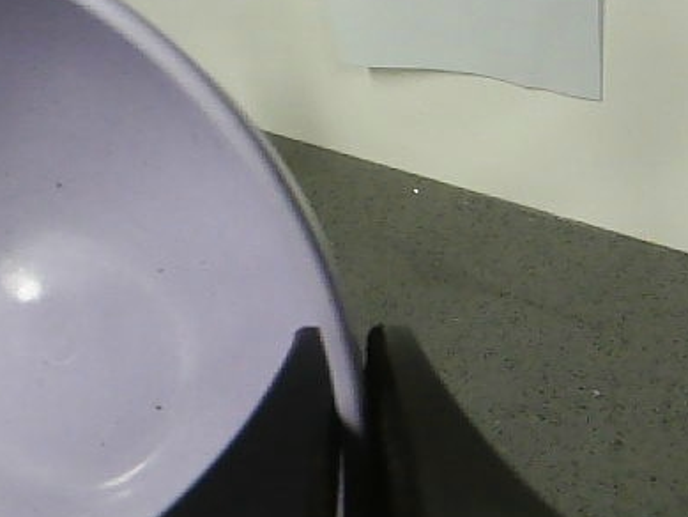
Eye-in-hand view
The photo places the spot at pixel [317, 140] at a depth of 804 millimeters.
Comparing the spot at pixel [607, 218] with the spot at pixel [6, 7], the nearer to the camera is the spot at pixel [6, 7].
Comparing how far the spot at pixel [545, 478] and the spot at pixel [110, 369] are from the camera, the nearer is the spot at pixel [110, 369].
